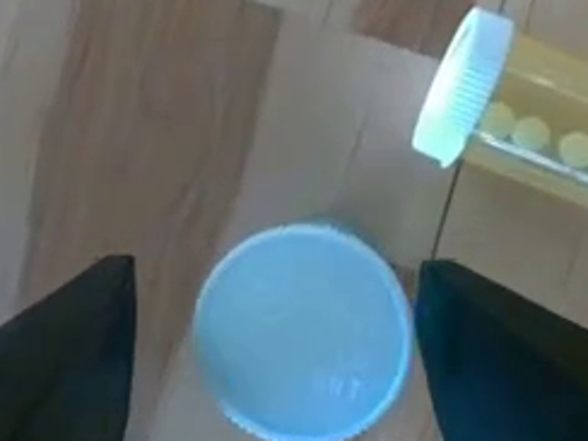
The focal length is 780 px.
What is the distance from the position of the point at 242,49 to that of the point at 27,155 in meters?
0.05

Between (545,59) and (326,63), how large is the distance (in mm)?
43

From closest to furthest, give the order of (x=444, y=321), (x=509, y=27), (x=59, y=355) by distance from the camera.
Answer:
1. (x=59, y=355)
2. (x=444, y=321)
3. (x=509, y=27)

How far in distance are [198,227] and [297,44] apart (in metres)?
0.04

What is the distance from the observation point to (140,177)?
165mm

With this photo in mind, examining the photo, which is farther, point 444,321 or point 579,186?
point 579,186

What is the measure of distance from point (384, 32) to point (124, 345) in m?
0.09

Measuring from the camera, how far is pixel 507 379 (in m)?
0.08

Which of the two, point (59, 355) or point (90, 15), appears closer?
point (59, 355)

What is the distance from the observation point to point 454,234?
16.1 centimetres

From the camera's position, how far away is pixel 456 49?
15.2 cm

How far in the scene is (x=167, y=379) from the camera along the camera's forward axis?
0.550ft

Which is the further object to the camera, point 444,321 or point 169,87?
point 169,87

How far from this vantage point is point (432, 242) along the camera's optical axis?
161 mm

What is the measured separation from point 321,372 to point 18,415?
0.05 meters

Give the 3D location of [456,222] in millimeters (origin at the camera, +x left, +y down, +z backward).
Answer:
(-32, 0, -160)

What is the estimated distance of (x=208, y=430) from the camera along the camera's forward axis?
16.8 cm

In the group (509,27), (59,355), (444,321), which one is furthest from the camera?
(509,27)

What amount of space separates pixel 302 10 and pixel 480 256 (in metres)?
0.06

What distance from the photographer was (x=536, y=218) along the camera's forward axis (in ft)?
0.52

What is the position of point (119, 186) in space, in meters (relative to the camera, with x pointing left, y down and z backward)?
(0.038, -0.007, -0.165)

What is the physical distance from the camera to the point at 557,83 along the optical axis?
0.16m

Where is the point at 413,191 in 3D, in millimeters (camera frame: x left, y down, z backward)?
(-24, -6, -160)
